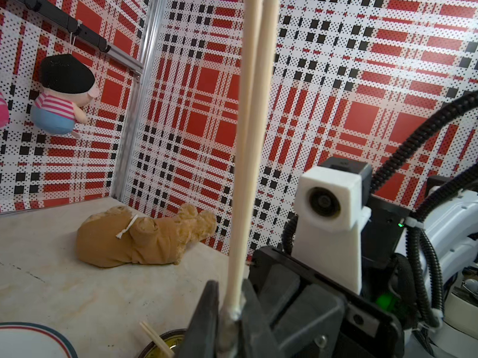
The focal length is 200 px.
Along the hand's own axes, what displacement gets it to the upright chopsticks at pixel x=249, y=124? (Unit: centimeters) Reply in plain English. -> Relative to the gripper's fingertips, the upright chopsticks at pixel x=249, y=124 are positioned 1 centimetre right, 8 centimetres up and 1 centimetre back.
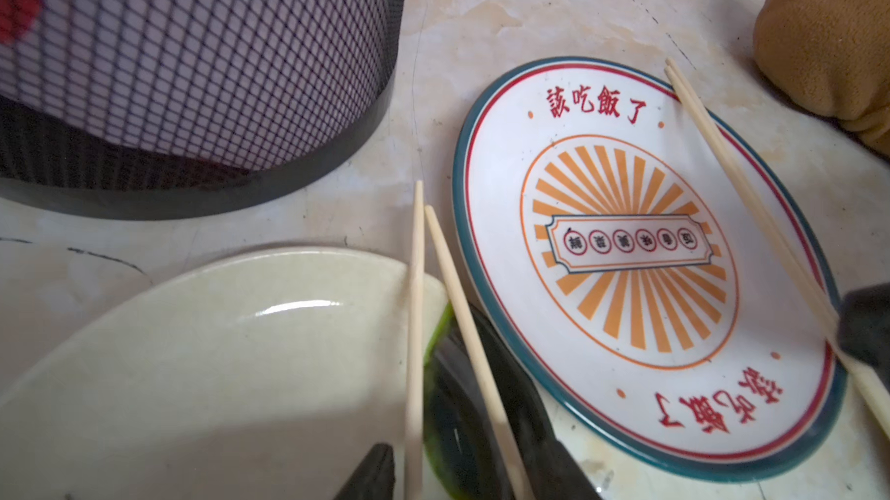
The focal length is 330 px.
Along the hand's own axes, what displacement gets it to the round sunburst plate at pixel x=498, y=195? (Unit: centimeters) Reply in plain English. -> Relative to the gripper's fingertips, the round sunburst plate is positioned 2 centimetres right, 5 centimetres up and 9 centimetres forward.
